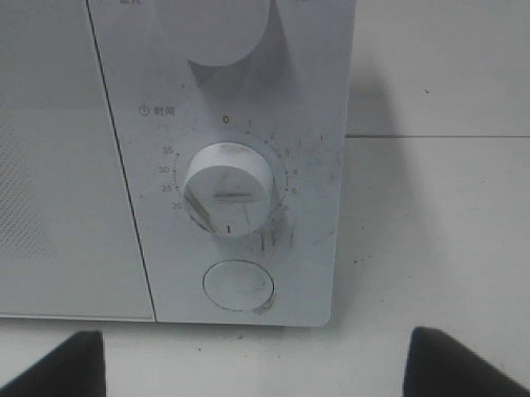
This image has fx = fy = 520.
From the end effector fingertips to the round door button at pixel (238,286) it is 0.14 m.
